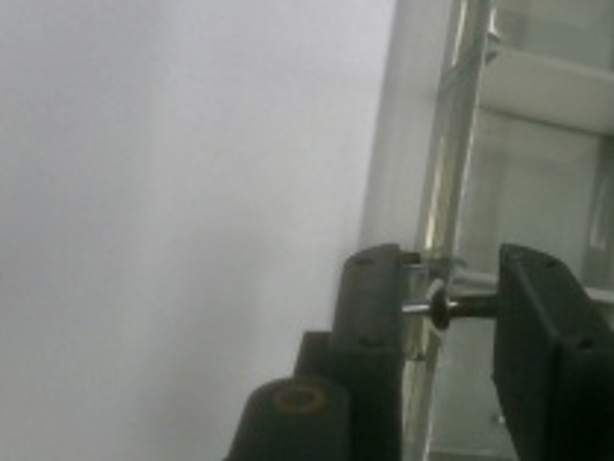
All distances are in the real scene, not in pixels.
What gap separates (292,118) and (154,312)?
0.196 ft

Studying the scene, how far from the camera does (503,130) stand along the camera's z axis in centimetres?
16.8

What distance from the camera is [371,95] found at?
168mm

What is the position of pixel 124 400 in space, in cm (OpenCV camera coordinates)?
(-4.4, 4.2, 16.1)

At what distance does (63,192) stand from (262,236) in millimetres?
49

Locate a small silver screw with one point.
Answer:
[445, 306]

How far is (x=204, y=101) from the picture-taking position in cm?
16.5

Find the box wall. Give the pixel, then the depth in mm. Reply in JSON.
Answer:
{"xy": [459, 130], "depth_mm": 133}

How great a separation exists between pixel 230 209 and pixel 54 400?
0.204 ft

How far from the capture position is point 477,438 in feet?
0.55

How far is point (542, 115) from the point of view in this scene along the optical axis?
0.538 feet

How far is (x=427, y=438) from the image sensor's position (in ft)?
0.42

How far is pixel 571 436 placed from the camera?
6.4 cm

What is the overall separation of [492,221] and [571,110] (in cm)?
3.5

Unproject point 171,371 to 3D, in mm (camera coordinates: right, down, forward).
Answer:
(-33, 35, 162)

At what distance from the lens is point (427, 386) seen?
12.3cm
